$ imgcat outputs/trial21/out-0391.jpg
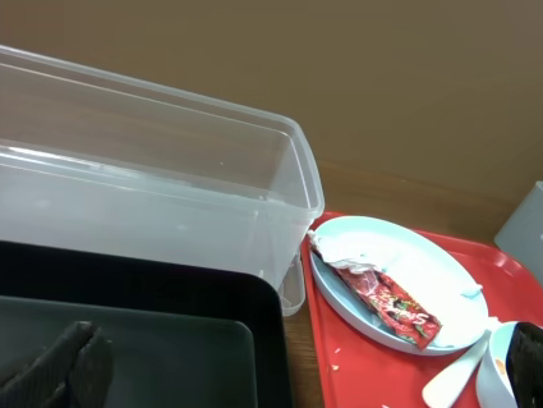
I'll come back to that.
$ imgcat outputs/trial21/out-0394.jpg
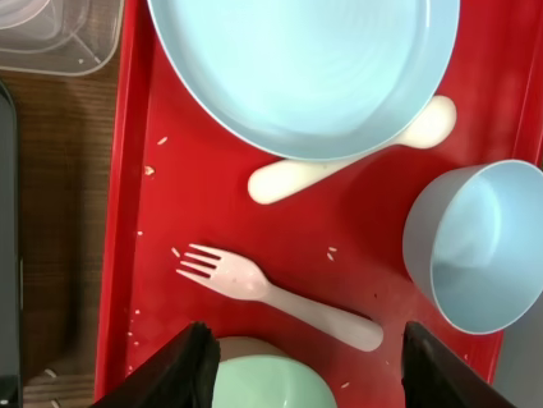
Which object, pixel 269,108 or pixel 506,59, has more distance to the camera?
Pixel 506,59.
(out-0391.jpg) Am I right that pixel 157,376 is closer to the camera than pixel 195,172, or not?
Yep.
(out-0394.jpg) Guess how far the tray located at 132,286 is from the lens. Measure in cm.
23.7cm.
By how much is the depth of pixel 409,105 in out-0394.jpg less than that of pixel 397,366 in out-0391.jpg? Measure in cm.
7.1cm.
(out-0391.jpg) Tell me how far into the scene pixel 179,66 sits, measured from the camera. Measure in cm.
56.6cm.
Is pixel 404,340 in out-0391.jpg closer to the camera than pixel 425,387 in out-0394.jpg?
Nope.
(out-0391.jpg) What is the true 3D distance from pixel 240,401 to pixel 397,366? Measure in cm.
13.3cm.
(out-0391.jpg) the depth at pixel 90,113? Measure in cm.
42.0cm.
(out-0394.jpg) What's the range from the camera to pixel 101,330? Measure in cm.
22.4cm.
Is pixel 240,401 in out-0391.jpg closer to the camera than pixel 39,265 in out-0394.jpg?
Nope.
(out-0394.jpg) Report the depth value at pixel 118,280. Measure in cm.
22.6cm.
